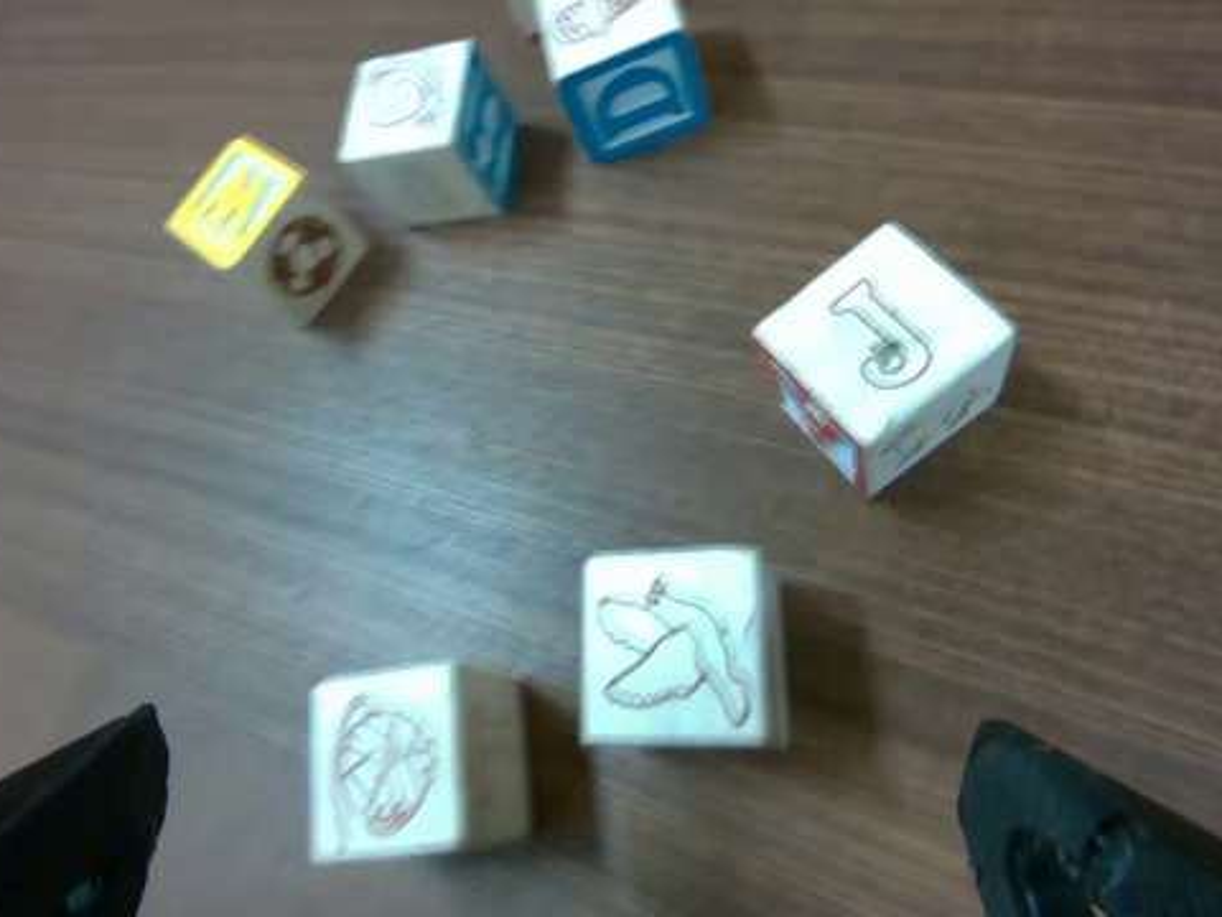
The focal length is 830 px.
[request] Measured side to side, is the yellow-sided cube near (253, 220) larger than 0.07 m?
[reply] No
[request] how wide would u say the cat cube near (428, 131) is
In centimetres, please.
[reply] 4.3 cm
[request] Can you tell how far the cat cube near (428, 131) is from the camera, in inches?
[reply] 7.3 in
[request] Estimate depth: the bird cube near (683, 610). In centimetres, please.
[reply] 13.1 cm
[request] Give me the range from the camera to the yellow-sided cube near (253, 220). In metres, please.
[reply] 0.194 m
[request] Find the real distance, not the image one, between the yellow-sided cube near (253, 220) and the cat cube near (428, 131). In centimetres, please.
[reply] 4.7 cm
